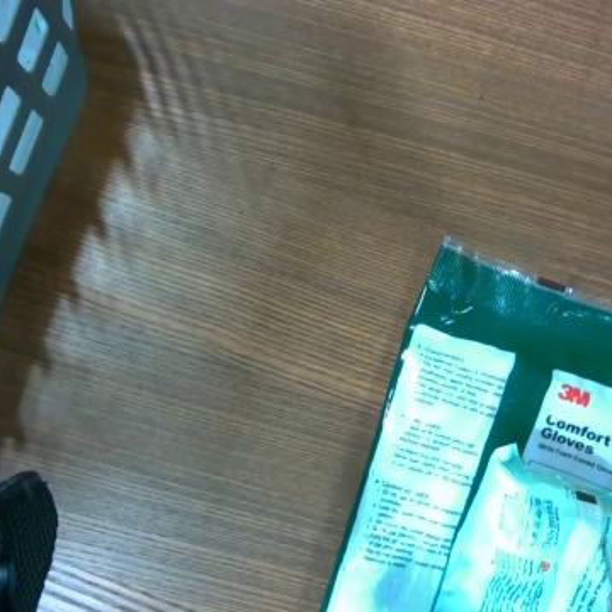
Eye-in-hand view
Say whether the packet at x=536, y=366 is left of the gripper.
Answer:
no
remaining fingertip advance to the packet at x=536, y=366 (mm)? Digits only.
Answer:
163
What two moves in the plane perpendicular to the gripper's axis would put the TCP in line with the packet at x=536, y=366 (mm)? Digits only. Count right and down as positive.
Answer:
[96, 74]
